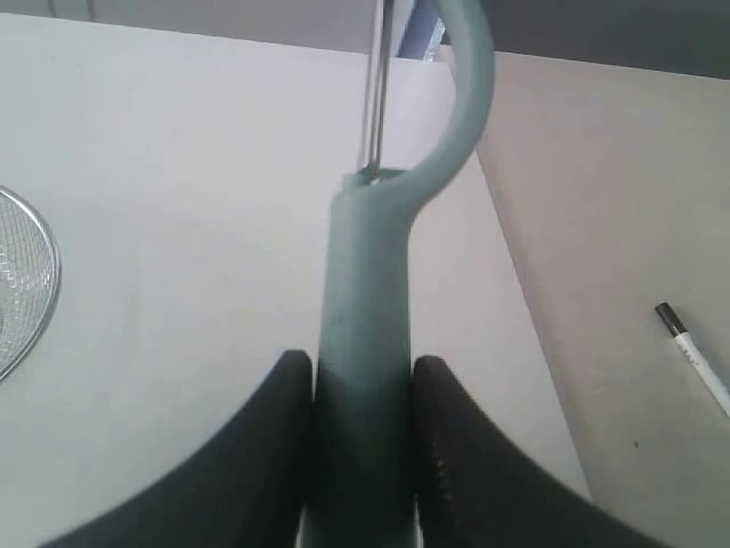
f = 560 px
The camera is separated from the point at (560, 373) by 0.504 meters.
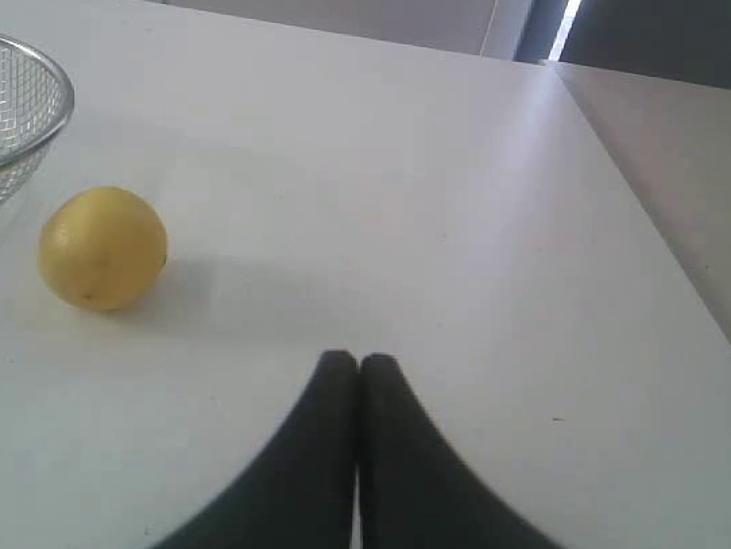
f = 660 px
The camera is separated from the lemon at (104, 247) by 0.311 meters.
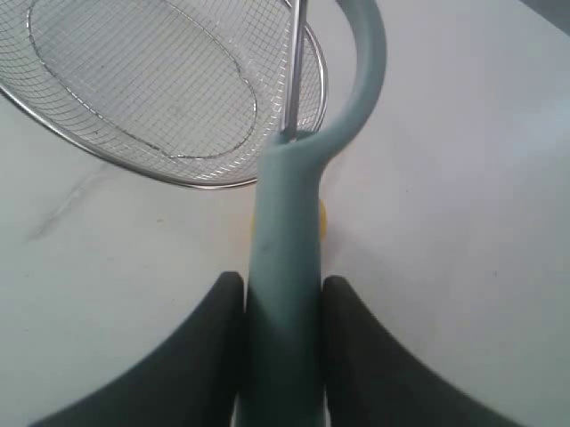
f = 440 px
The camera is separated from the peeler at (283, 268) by 0.104 meters.
